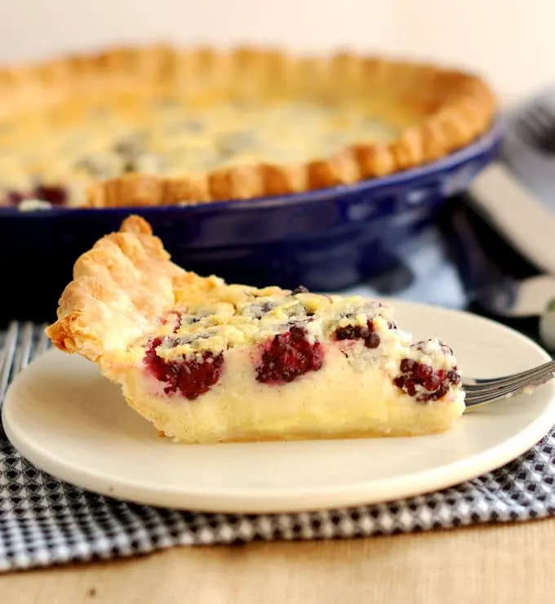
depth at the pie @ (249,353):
44 centimeters
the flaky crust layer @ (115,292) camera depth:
46 centimeters
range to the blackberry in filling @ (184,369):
44 centimeters
